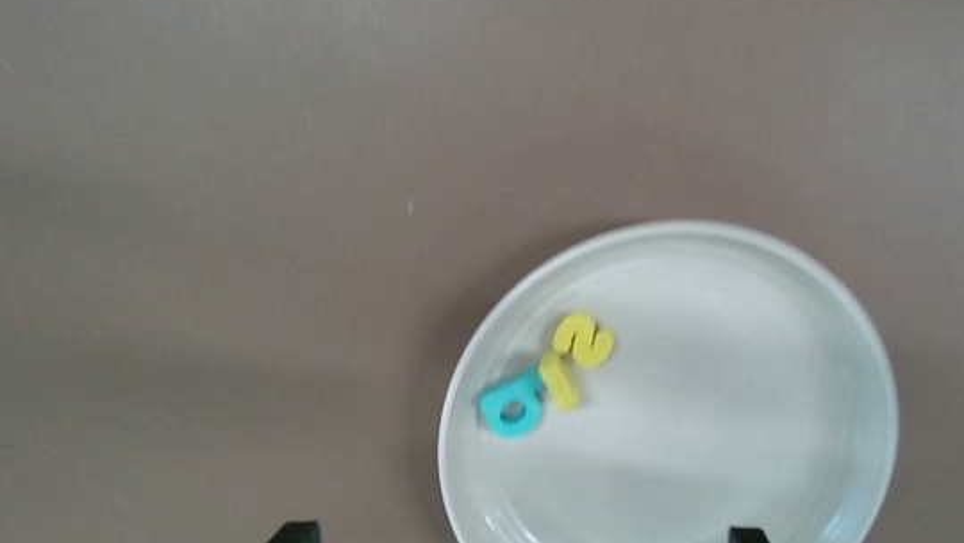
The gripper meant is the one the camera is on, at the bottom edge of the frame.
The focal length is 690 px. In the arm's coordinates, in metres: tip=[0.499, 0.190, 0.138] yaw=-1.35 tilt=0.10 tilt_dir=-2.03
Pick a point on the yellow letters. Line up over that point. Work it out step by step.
Yellow letters: at (575, 356)
Where the gripper would land: (521, 373)
Gap right in the image ≈ 0.023 m
Gap up in the image ≈ 0.006 m
Image right, in the arm's axes = (cos(yaw), sin(yaw)) = (cos(-1.35), sin(-1.35)) = (0.219, -0.976)
Image up, in the arm's axes = (-sin(yaw), cos(yaw)) = (0.976, 0.219)
Move = gap right * image right + gap up * image up = 0.023 * (0.219, -0.976) + 0.006 * (0.976, 0.219) = (0.011, -0.021) m
Target = tip + move = (0.499, 0.190) + (0.011, -0.021) = (0.510, 0.169) m
Distance to move = sqrt(0.011^2 + (-0.021)^2) = 0.024 m
Lined up before moving (within 0.02 m)? 0.024 >= 0.02, so no
